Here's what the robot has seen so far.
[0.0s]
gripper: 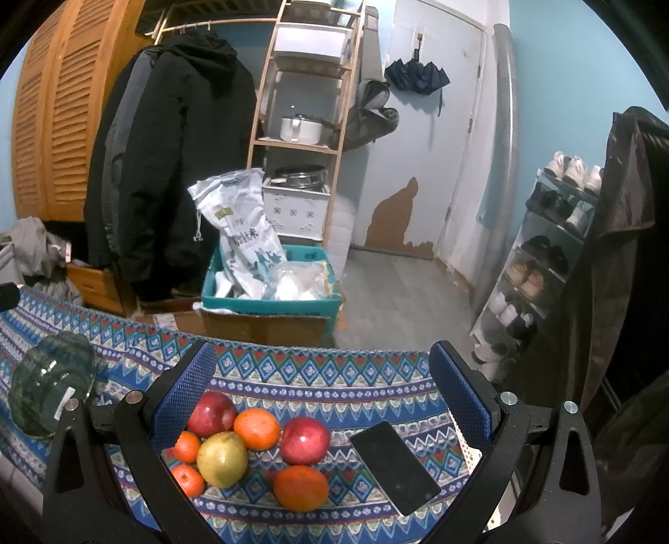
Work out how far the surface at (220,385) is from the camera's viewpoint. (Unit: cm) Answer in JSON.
{"result_cm": 36.6}
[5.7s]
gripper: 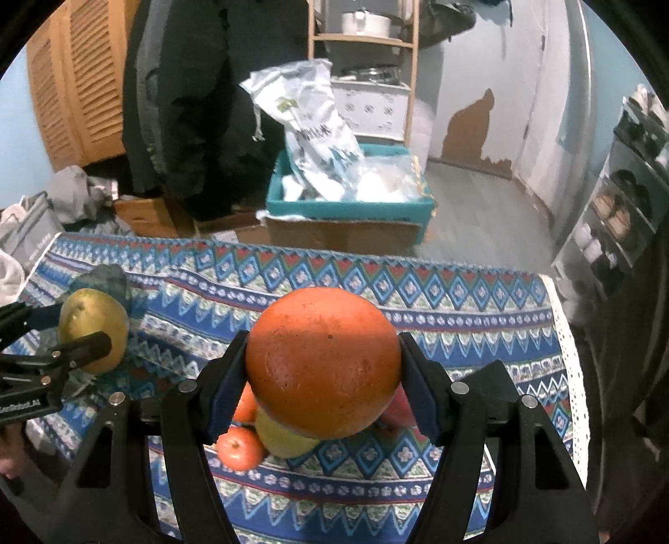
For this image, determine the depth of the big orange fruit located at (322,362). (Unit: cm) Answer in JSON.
{"result_cm": 8.1}
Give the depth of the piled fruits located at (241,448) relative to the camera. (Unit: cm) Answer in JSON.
{"result_cm": 17.5}
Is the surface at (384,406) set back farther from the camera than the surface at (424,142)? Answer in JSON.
{"result": false}
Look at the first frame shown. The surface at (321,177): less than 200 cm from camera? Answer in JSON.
{"result": true}
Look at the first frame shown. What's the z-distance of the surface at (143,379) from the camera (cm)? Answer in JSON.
{"result_cm": 31.3}
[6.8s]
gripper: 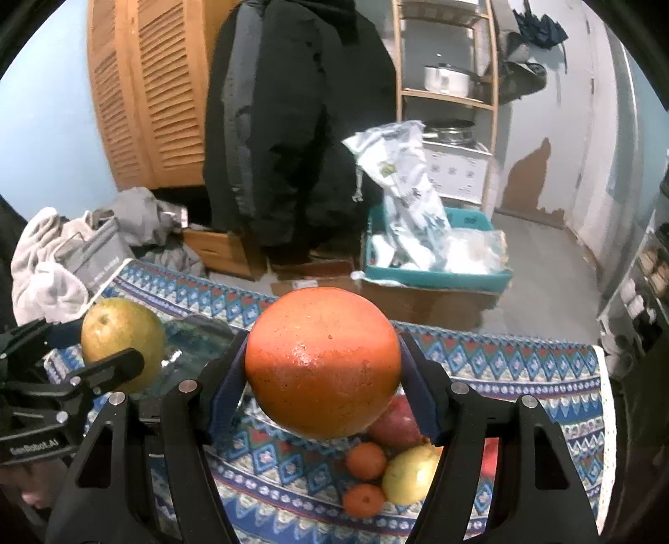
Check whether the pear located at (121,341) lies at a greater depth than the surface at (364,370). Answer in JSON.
{"result": true}
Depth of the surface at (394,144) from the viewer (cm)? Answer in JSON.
{"result_cm": 52.4}
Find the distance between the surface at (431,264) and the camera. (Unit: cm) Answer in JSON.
{"result_cm": 55.5}
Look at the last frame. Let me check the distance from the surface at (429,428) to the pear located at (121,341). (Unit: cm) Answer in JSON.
{"result_cm": 15.6}
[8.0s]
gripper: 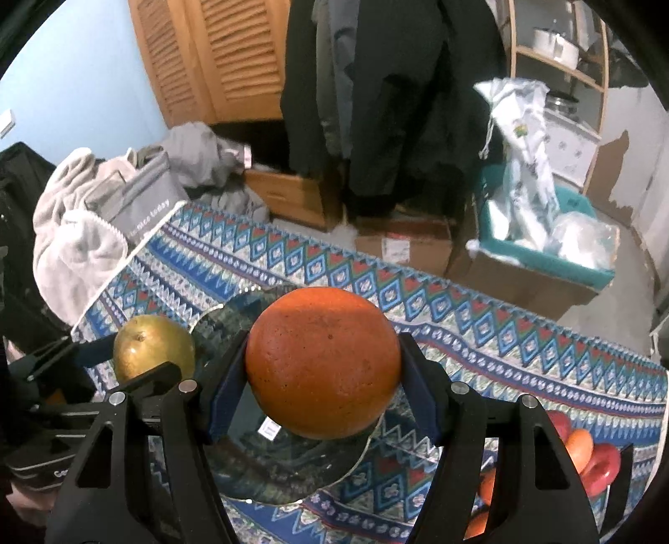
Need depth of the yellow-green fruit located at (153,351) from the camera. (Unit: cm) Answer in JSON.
{"result_cm": 12.7}
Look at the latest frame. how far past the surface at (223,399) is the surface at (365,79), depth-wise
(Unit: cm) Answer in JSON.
{"result_cm": 28.2}
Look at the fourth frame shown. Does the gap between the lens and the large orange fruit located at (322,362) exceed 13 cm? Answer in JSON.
{"result": false}
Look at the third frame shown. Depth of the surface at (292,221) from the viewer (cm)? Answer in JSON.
{"result_cm": 66.6}
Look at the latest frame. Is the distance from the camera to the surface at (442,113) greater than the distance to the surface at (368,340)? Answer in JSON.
{"result": true}
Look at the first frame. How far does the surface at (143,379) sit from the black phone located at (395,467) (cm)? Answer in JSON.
{"result_cm": 40.8}
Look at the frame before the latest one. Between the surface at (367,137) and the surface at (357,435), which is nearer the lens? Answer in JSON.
{"result": "surface at (357,435)"}
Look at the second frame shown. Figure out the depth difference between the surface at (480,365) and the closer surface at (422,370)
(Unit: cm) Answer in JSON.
{"result_cm": 17.9}
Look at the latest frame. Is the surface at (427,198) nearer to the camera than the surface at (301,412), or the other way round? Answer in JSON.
{"result": "surface at (301,412)"}
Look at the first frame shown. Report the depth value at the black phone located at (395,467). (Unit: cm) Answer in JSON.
{"result_cm": 27.8}
